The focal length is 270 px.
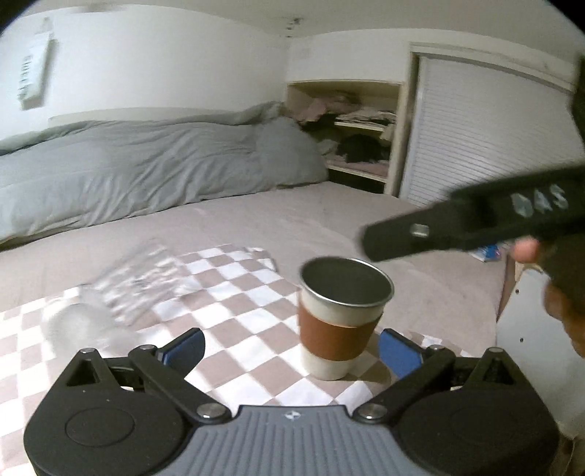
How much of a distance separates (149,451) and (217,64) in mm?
1611

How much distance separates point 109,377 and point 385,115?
1531 millimetres

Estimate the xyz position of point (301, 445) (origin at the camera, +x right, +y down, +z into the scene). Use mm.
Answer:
(2, 38, 49)

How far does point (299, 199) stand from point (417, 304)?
74.7 centimetres

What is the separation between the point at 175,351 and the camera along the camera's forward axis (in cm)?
10.6

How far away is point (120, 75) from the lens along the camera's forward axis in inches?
32.45

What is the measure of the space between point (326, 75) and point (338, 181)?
65.3cm

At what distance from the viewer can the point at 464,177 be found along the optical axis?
1.013 metres

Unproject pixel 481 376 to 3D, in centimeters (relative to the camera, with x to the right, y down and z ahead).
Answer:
(6.0, 3.5, 6.6)

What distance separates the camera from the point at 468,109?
89.3cm

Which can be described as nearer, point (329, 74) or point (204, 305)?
point (204, 305)

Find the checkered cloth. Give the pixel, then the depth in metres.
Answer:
[238,289], 0.365 metres

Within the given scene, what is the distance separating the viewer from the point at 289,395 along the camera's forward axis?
0.226 m

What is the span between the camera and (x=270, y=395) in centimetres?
22.3

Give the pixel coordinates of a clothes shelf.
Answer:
(362,128)

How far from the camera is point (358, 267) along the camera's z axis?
0.249 meters

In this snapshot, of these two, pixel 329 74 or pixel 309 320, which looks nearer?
pixel 309 320

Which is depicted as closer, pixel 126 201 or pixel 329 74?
pixel 126 201

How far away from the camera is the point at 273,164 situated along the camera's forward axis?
120.8 centimetres

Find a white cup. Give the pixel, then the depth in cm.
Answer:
[338, 322], 20.2 cm
